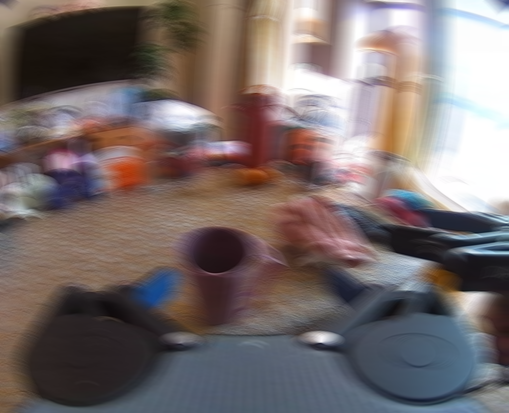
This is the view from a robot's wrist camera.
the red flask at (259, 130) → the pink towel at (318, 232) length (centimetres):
38.6
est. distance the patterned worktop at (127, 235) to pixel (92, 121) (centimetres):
153.0
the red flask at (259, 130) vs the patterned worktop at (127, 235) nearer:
patterned worktop
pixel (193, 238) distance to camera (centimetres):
24.6
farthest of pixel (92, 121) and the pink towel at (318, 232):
pixel (92, 121)
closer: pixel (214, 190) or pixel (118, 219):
pixel (118, 219)
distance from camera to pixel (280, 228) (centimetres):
36.6
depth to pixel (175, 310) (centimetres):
27.1
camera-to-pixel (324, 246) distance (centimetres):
32.4
